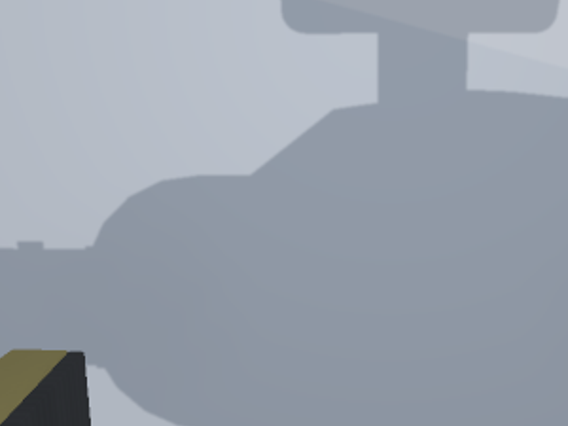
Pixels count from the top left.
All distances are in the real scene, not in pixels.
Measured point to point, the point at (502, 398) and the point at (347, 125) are 61 mm apart.
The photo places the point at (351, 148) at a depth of 136 mm.
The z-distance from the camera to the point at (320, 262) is 143 mm.
